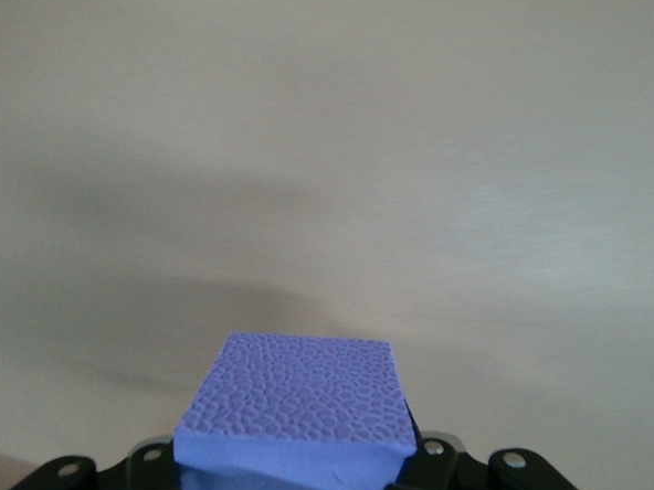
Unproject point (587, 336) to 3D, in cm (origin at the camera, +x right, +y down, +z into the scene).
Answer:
(14.4, 5.0, 23.2)

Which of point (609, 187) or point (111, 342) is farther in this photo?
point (111, 342)

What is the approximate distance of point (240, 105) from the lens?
231 mm

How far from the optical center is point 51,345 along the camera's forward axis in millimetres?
248

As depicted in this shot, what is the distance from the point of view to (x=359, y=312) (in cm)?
23.6

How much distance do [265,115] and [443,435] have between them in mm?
204

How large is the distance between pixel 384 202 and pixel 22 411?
24.6 cm

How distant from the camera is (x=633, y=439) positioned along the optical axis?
23.5 centimetres

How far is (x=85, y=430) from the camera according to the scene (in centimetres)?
25.1

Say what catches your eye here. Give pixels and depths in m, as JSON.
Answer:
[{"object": "purple block", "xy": [289, 409], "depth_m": 0.111}]

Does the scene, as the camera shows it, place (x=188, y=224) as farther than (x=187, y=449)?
Yes

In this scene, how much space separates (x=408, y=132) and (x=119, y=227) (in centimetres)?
16.7

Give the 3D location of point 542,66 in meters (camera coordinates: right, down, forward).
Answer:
(0.112, -0.093, 0.220)

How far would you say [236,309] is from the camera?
0.782 feet

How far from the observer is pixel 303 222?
0.765 feet

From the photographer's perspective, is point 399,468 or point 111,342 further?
point 111,342

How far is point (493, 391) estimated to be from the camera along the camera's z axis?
0.237m

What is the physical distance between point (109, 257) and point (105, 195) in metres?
0.035
